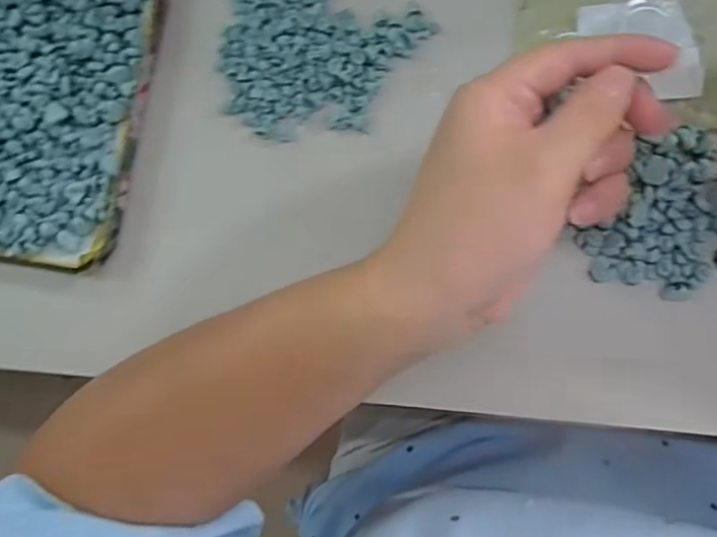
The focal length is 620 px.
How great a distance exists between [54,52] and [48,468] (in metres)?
0.213

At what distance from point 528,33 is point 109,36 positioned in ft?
0.733

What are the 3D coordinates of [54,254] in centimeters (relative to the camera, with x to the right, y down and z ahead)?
(-16.2, -1.0, 34.0)

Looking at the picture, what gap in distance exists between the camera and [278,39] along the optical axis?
1.013ft

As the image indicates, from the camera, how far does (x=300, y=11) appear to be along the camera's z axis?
1.019ft

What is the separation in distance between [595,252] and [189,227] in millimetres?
213

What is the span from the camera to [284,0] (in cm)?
31.3

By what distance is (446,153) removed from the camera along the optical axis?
0.218 metres

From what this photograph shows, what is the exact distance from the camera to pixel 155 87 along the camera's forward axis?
1.091 feet

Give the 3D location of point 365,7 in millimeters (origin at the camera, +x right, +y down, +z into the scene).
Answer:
(4, -138, 309)

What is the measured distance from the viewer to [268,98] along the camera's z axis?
317mm

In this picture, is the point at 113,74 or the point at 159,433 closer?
the point at 159,433

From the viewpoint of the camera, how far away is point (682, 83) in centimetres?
27.4

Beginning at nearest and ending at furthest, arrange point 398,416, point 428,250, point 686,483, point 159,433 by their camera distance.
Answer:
point 428,250, point 159,433, point 686,483, point 398,416

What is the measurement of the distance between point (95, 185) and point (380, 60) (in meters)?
0.165

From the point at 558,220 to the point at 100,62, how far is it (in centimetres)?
26.0

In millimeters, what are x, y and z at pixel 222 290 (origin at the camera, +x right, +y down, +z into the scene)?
(-76, 10, 358)

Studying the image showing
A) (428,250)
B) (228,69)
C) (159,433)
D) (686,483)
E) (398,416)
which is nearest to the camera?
(428,250)

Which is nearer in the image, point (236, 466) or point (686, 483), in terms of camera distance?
point (236, 466)

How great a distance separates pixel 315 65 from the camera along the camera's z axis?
30.9 centimetres

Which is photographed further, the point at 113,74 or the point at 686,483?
the point at 686,483

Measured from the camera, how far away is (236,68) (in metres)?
0.319

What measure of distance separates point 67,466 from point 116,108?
0.177 metres
